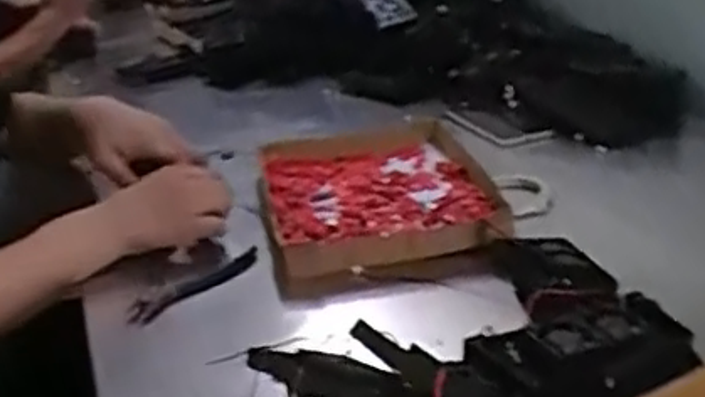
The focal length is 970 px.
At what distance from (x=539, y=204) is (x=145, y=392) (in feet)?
1.535

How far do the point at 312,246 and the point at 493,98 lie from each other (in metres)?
0.630

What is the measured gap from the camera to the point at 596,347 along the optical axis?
630 mm

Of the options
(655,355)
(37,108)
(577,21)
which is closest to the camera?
(655,355)

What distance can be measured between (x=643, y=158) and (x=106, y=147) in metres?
0.633

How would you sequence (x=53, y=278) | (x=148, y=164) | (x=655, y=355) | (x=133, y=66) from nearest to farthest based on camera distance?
(x=655, y=355) < (x=53, y=278) < (x=148, y=164) < (x=133, y=66)

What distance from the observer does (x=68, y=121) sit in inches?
48.38

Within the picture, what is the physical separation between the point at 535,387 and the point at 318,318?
0.278 metres

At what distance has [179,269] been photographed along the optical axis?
972 millimetres

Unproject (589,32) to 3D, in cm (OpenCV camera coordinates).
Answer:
(36.3, -25.4, 147.3)

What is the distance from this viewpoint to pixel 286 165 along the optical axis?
1190mm

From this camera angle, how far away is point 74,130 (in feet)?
4.097

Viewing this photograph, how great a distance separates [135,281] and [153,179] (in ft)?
0.376

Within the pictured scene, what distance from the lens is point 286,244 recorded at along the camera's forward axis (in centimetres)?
95.5

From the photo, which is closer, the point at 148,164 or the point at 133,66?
the point at 148,164

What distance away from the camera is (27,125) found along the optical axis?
1.309 meters

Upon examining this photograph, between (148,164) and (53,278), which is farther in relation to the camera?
(148,164)

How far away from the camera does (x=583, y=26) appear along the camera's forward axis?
1463mm

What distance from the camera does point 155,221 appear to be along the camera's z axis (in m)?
0.979

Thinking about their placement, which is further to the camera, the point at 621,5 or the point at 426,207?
the point at 621,5

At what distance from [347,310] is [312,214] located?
0.616 feet

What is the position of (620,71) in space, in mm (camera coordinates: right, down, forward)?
(417, -198, 1499)

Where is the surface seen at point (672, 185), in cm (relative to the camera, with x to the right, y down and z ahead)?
(38.5, -1.5, 115.6)
